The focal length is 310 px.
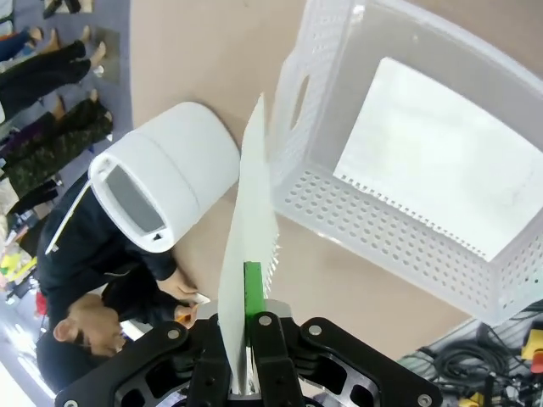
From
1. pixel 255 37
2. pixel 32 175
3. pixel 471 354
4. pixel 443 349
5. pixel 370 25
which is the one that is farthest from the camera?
pixel 32 175

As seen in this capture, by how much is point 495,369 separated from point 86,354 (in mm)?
957

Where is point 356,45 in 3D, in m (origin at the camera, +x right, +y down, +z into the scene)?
(0.073, -0.143, 0.234)

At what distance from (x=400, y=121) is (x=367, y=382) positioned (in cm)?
24.0

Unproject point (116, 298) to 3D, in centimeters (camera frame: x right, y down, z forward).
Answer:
(-41.5, 23.2, 73.2)

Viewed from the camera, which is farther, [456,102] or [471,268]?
[471,268]

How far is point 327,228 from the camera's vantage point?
29.1 cm

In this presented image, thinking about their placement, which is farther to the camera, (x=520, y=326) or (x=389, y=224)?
(x=520, y=326)

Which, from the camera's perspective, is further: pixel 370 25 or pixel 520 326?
pixel 520 326

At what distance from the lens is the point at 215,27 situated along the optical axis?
0.284 metres

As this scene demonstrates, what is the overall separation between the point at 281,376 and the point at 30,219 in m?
5.219

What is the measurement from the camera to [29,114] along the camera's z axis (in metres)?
2.773

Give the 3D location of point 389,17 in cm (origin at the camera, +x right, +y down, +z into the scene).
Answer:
(9.5, -15.7, 20.3)

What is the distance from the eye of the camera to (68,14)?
154.9 cm

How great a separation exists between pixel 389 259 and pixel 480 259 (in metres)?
0.129

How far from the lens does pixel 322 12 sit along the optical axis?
0.179 metres

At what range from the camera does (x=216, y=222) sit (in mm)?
502

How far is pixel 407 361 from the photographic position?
2.500 feet

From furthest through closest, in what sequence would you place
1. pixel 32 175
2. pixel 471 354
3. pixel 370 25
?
pixel 32 175 > pixel 471 354 > pixel 370 25

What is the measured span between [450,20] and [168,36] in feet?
1.001

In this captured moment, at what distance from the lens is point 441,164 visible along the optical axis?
260mm

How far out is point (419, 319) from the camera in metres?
0.413

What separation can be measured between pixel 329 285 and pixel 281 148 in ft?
0.904
